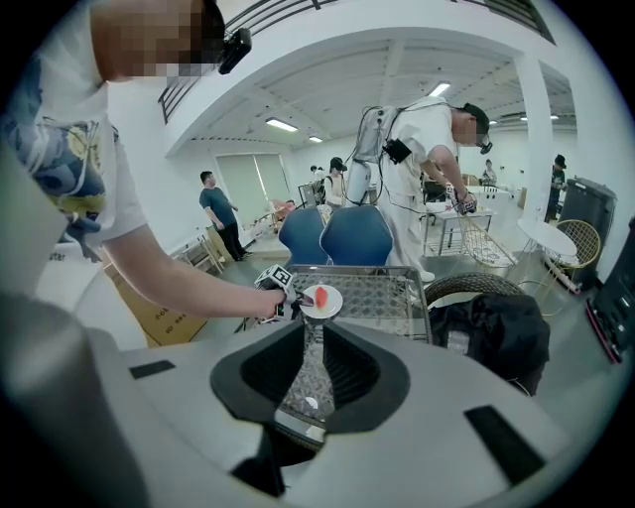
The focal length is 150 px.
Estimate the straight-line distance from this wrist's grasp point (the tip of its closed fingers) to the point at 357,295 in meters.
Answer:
0.46

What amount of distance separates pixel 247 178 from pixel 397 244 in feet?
14.35

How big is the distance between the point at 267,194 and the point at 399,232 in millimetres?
4711

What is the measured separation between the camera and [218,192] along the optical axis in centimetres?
213.4

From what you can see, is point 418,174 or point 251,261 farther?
point 251,261

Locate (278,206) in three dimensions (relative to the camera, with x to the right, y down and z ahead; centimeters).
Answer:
(-106.0, -118.7, 396.0)

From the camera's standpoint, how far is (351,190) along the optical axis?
87.4 centimetres

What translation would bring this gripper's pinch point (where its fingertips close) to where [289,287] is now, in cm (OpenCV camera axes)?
(-7.1, 5.1, 30.4)

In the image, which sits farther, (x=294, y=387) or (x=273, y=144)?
(x=273, y=144)

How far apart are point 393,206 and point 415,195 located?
149 millimetres

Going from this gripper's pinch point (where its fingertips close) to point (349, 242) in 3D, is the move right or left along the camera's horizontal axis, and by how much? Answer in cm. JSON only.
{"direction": "right", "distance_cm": 20.3}

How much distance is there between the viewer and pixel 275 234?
4156 millimetres

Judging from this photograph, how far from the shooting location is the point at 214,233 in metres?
2.53

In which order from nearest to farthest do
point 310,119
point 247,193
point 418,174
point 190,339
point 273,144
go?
point 418,174
point 190,339
point 310,119
point 247,193
point 273,144

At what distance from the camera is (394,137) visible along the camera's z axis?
601mm

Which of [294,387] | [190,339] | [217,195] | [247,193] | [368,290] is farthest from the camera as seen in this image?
[247,193]

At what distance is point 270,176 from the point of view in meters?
4.73

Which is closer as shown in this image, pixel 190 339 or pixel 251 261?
pixel 190 339

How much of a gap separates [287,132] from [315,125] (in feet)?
2.80

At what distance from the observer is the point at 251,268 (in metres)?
2.29

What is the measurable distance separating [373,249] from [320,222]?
0.43 m

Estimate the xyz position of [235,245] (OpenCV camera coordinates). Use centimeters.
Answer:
(-151.3, -8.4, 259.4)

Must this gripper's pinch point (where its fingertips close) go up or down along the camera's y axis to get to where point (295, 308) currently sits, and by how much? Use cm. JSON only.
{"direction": "down", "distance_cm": 12.0}

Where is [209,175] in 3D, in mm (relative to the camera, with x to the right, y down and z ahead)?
(-1730, -1213, 1974)

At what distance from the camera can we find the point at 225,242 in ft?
8.03

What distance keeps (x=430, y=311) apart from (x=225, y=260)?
3.25 m

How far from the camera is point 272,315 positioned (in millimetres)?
364
